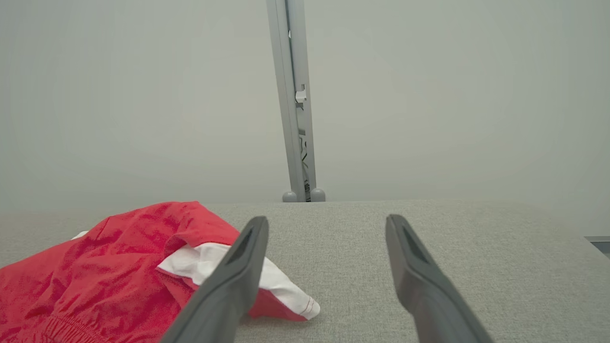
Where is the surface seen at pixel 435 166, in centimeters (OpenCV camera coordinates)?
(32.5, -1.2, 71.2)

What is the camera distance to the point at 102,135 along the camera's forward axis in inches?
30.04

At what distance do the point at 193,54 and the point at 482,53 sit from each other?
1.999 feet

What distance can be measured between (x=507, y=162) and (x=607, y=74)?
0.260 metres

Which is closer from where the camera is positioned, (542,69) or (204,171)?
(542,69)

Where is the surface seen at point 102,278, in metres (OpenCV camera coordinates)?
(-0.167, 0.088, 0.241)

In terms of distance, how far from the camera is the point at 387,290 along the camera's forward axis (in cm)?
26.6

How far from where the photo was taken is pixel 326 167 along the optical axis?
2.469 feet

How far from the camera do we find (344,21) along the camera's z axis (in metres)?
0.615

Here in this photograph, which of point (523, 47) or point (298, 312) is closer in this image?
point (298, 312)

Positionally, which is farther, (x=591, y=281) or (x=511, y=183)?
(x=511, y=183)

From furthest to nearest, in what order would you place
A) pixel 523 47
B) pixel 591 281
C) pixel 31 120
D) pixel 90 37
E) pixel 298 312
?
pixel 31 120
pixel 90 37
pixel 523 47
pixel 591 281
pixel 298 312

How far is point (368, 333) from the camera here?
0.739ft

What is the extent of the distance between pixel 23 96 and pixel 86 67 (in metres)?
0.196

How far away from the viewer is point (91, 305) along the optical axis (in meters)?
0.227

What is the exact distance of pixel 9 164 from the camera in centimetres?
82.2

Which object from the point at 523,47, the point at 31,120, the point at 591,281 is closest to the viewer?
the point at 591,281

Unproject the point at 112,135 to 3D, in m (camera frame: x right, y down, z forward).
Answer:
(-0.477, -0.087, 0.760)

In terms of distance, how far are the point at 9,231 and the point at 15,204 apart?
58.5 centimetres

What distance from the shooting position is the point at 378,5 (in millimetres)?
595

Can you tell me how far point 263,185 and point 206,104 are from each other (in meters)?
0.234

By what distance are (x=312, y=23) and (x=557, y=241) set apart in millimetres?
569

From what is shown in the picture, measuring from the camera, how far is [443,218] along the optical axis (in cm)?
38.9
